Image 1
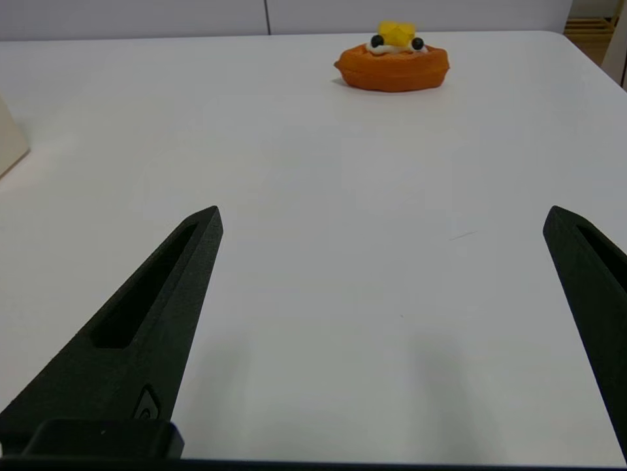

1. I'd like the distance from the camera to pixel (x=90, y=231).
About 27.6 centimeters.
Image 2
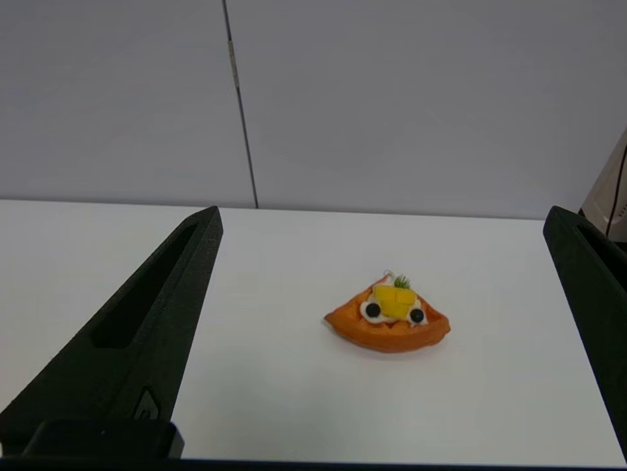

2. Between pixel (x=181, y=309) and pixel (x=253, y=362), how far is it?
About 30.8 centimeters.
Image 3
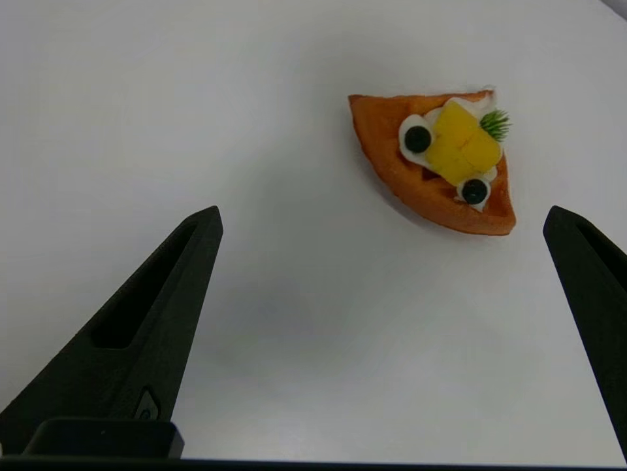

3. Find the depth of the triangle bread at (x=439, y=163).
About 19.5 centimeters.
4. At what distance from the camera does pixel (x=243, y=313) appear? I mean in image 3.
About 25.6 centimeters.
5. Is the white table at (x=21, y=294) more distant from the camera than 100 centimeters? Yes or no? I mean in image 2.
No.
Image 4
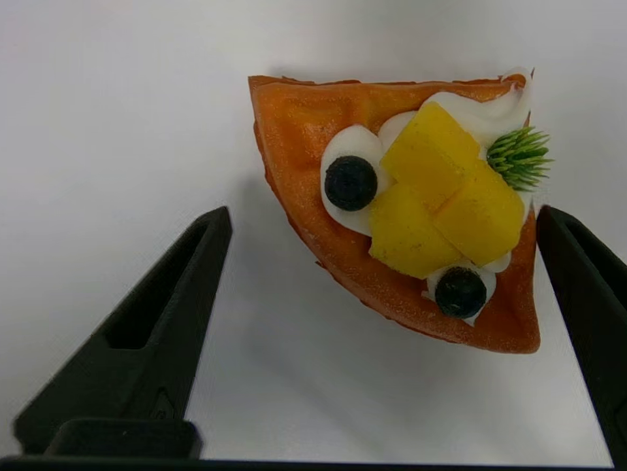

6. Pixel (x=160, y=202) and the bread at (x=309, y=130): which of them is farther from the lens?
Pixel (x=160, y=202).
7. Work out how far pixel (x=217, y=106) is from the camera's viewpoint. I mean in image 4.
About 17.7 centimeters.
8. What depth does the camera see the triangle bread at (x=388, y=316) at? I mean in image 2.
About 37.0 centimeters.
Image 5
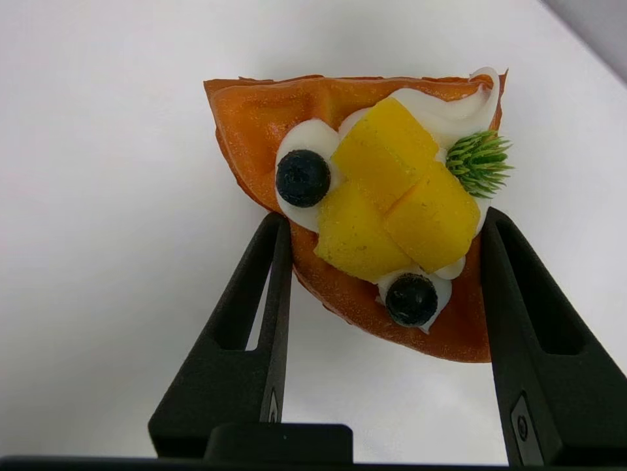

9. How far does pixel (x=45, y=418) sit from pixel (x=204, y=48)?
About 19.4 centimeters.
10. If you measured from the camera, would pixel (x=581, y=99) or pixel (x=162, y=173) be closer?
Pixel (x=162, y=173).
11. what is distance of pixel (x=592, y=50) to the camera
About 25.0 centimeters.
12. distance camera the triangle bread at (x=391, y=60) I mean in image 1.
About 40.4 centimeters.
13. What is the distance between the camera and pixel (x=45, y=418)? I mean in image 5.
About 19.8 centimeters.
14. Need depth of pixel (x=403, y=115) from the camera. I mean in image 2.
About 43.7 centimeters.
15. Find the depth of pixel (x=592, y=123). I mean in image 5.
About 25.3 centimeters.
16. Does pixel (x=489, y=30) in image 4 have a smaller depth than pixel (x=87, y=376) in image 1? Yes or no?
No.
